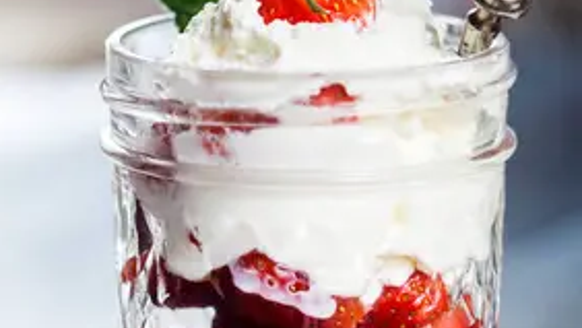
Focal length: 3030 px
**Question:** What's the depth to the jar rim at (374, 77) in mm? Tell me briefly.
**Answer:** Estimated at 500 mm.

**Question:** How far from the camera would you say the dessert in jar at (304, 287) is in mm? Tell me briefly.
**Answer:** 505 mm, roughly.

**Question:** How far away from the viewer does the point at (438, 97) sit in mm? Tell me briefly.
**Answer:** That's 509 mm.

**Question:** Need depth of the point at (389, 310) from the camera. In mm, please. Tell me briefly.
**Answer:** Looks like 510 mm.

